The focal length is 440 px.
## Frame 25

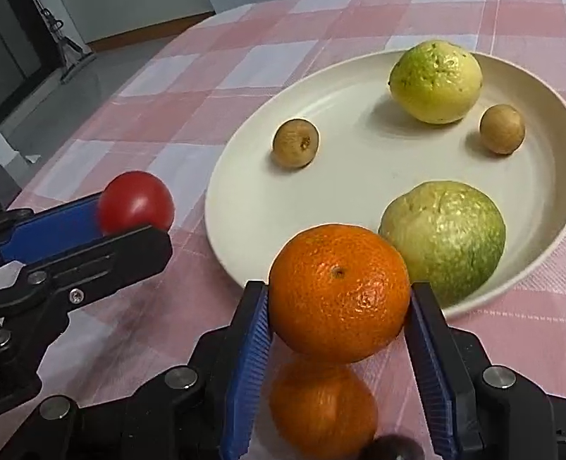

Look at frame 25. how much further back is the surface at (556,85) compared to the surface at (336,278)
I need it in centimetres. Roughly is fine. about 12 centimeters
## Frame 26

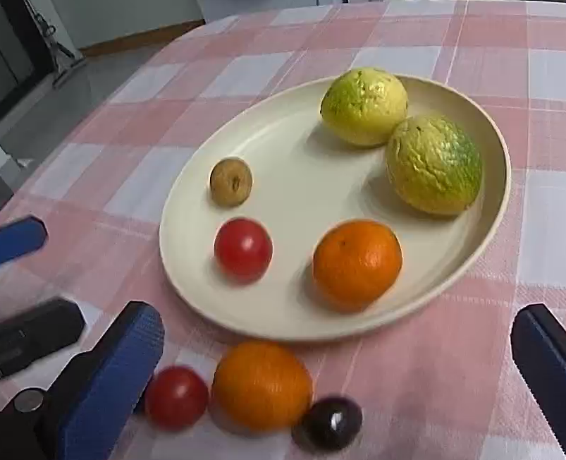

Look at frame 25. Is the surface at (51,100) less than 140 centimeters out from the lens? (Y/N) N
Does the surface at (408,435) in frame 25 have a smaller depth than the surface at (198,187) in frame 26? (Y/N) Y
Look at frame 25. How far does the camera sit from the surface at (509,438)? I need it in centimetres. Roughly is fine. about 6 centimeters
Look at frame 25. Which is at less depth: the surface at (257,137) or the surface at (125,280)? the surface at (125,280)
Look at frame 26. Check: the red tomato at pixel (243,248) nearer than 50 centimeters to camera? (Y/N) Y
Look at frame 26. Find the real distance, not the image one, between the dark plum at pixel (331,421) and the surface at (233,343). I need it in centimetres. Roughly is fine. about 8 centimeters
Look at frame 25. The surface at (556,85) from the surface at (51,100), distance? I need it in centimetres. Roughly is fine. about 247 centimeters
